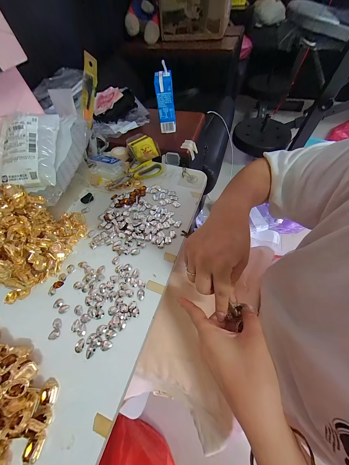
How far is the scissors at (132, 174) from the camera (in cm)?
42.4
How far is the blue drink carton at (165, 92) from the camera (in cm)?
40.2
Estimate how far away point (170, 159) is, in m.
0.422
